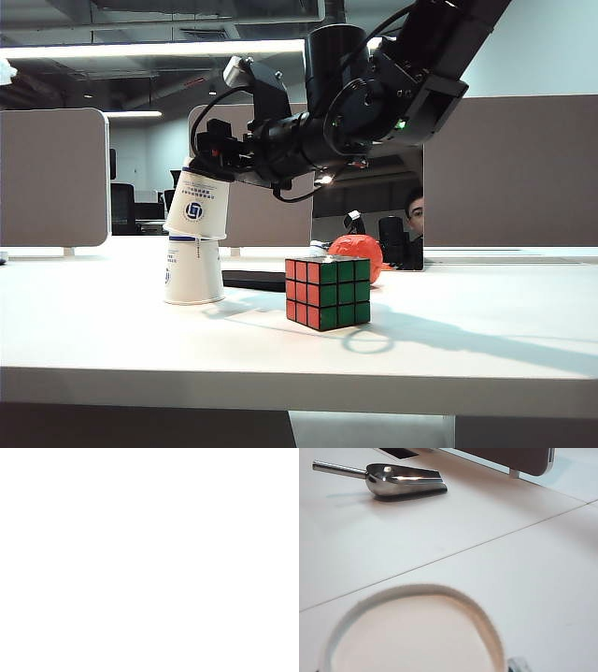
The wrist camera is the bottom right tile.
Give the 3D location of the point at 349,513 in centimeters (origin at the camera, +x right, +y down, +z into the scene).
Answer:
(-18.7, -8.7, 63.8)

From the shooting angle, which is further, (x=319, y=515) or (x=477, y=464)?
(x=477, y=464)

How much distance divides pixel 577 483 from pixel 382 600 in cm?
69.2

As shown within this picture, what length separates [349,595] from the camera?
42.6cm

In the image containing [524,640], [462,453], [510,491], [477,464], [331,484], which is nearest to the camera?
[524,640]

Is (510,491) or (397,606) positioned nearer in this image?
(397,606)

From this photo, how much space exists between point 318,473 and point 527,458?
0.520 meters

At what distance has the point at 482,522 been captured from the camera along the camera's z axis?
0.578 m

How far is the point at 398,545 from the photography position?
527 mm

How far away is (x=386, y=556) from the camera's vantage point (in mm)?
501

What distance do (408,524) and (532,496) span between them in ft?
0.836

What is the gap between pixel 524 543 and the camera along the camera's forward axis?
1.672ft

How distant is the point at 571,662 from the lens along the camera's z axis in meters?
0.324

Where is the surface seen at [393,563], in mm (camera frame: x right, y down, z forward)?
(-77, 5, 482)

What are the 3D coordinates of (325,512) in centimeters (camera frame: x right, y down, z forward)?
(-23.5, -9.2, 65.1)

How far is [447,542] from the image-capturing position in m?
0.526

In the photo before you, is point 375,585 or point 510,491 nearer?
point 375,585

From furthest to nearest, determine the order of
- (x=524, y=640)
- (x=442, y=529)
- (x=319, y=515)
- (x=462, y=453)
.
(x=462, y=453) > (x=319, y=515) > (x=442, y=529) > (x=524, y=640)

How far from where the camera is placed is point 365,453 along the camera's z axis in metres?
1.017

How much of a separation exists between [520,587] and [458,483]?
390 millimetres

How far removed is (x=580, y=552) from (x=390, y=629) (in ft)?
1.418

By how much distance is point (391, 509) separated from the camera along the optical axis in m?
0.645

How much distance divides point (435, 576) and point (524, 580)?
0.373ft
